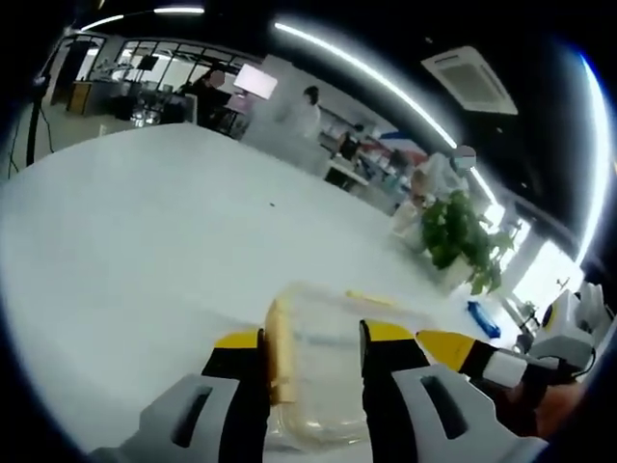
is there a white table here Yep
